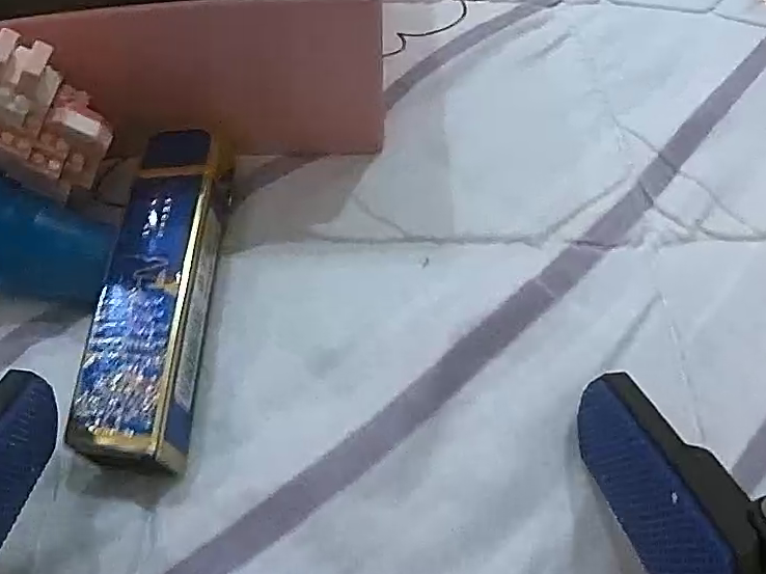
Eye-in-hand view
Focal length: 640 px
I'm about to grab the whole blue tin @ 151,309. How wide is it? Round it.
2 centimetres.

